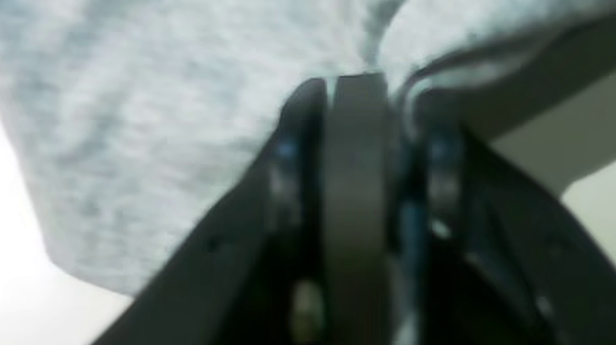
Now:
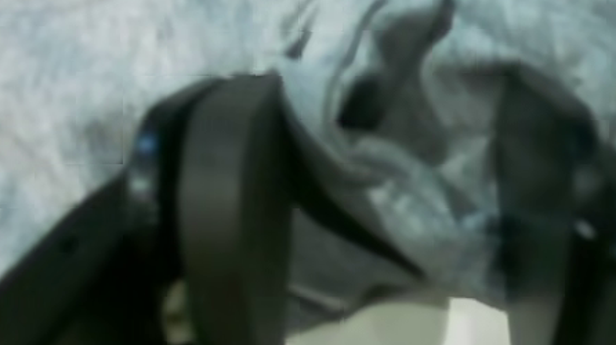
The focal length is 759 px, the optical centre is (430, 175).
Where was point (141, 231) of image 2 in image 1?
on the gripper
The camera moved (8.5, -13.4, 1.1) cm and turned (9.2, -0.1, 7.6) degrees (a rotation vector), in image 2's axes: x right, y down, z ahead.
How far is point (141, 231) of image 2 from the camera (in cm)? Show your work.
Match in image 1: it moves with the camera, so can't triangulate
Estimated depth ~ 8.2 cm
